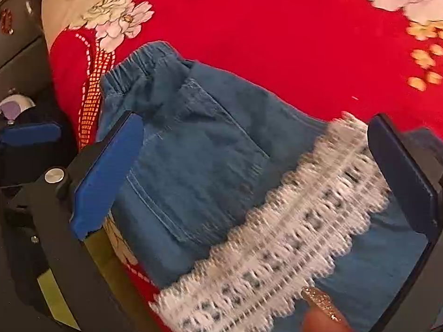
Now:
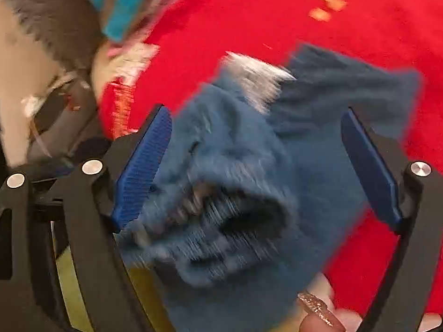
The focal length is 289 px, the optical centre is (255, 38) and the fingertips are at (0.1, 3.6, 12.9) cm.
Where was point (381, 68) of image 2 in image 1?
out of view
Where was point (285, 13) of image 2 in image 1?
[370, 57]
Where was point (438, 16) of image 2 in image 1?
out of view
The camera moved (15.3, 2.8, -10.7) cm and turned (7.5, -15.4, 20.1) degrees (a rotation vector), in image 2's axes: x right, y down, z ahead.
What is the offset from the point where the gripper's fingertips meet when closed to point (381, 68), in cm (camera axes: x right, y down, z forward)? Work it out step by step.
Match in image 1: out of view, so can't triangulate
Estimated depth ≈ 19.8 cm
Right of the camera ≈ 9.3 cm
Down from the camera ≈ 2.2 cm
Offset = (right, down, depth) - fingertips = (9.3, 2.2, 19.8) - (0.1, 3.6, 12.9) = (9.2, -1.4, 6.9) cm
Is that point where the fingertips would close? no
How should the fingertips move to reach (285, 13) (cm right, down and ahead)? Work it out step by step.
Match in image 1: (370, 57)
Lens distortion: small
Corrected for the turn = (370, 57) rotated by (-7.5, 15.4, -20.1) degrees = (480, 38)
Parallax in x = 480 - 285 = 195 px
Pixels from centre = 480 - 255 = 225 px
Depth = (focal length * move right - pixels from centre * move ahead) / parallax = (289 * 15.3 - 225 * (-10.7)) / 195 = (4421.7 - (-2407.5)) / 195 = 6829.2 / 195 = 35.0 cm
Right of the camera = (x - centre x) * depth / focal length = (285 - 255) * 35.0 / 289 = 3.6 cm
Down from the camera = (y - centre y) * depth / focal length = (13 - 38) * 35.0 / 289 = -3.0 cm
Offset = (right, down, depth) - fingertips = (3.6, -3.0, 35.0) - (0.1, 3.6, 12.9) = (3.5, -6.6, 22.1) cm
Is that point where the fingertips would close? no
